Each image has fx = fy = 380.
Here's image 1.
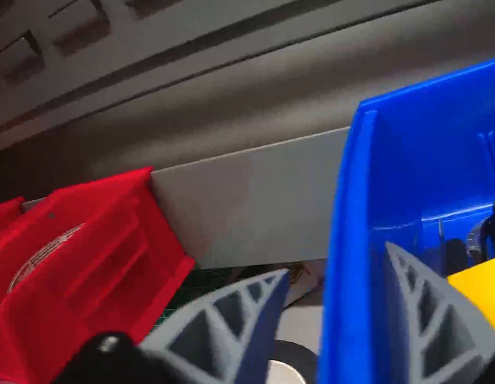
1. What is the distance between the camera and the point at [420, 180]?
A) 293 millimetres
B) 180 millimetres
B)
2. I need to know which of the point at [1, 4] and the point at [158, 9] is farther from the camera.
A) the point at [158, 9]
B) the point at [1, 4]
B)
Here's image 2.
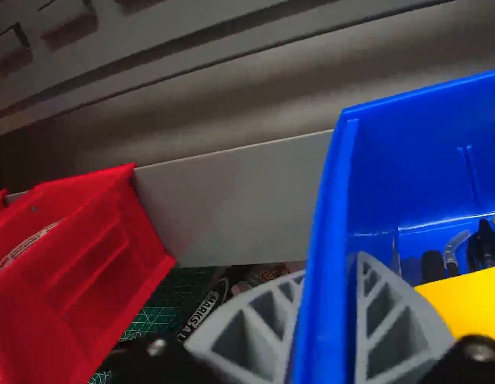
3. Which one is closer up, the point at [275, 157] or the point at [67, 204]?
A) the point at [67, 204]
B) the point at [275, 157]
B)
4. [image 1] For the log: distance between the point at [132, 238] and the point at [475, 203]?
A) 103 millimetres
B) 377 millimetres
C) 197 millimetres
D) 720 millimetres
C)
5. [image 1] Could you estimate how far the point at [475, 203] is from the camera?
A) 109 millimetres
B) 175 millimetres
B)
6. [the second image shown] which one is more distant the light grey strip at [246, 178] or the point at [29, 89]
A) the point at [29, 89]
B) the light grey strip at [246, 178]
A)
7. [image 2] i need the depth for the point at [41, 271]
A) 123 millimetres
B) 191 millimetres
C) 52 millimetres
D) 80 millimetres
B)
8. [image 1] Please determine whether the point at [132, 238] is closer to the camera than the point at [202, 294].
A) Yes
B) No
A)
